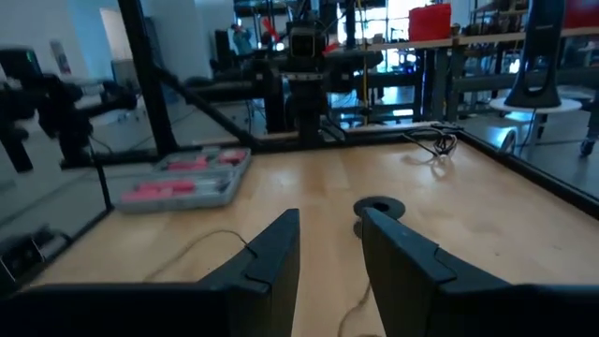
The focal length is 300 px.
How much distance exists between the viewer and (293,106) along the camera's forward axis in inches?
28.15

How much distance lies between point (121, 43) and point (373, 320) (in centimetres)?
515.5

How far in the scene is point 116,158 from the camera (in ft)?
2.499

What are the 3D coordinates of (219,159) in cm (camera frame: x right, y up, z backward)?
(-18.4, 2.1, -66.4)

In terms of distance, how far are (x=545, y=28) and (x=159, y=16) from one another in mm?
4177

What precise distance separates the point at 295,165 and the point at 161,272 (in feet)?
1.177

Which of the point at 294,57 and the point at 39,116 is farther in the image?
the point at 39,116

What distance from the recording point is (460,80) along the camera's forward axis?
2341 millimetres

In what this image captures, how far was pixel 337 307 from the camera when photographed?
29.5cm

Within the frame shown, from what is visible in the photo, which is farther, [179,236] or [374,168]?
[374,168]

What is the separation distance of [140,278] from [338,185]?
33.4 cm

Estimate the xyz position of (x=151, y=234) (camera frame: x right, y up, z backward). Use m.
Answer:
(-0.225, -0.096, -0.445)

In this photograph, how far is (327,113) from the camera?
744mm

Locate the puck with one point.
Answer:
(379,208)

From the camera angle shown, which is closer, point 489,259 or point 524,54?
point 489,259

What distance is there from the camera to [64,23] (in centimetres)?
377.2

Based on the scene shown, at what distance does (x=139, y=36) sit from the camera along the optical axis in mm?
637

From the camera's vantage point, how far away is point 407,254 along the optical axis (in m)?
0.071
